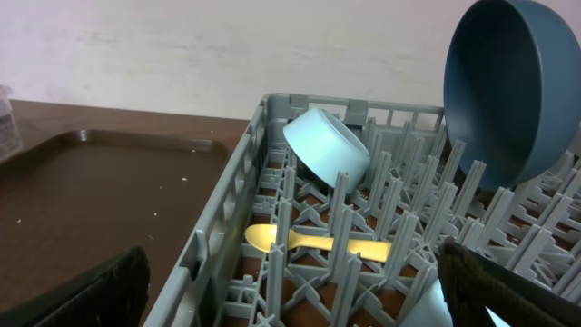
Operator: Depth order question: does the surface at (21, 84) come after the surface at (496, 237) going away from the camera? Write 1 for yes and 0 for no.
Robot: 1
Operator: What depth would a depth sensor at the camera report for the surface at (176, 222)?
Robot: Depth: 340 mm.
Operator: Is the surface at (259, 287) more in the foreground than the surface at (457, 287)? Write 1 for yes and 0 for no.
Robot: 0
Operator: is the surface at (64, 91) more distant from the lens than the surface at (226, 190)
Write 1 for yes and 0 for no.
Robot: 1
